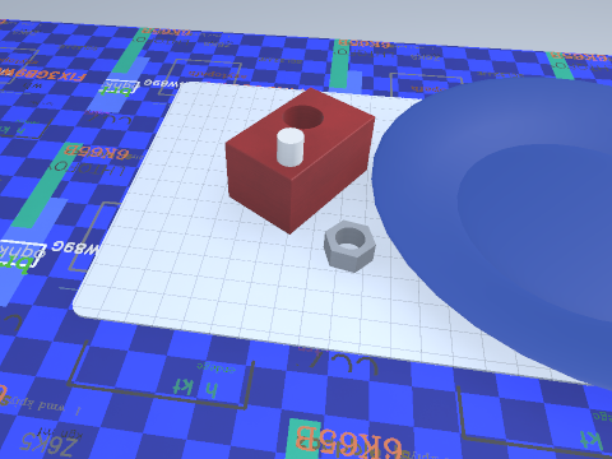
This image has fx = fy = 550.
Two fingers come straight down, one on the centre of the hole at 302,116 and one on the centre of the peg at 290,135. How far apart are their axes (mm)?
42 millimeters.

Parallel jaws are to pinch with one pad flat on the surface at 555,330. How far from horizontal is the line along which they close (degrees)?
68°.

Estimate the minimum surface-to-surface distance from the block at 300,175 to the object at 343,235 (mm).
21 millimeters.

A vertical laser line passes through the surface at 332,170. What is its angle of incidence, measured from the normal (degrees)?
90°.

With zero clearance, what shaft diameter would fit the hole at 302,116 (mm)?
26 millimeters.

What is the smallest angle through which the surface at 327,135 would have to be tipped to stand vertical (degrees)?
90°.

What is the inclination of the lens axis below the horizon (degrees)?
46°.

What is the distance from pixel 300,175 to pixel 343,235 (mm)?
45 millimeters.

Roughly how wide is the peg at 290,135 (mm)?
15 millimeters.

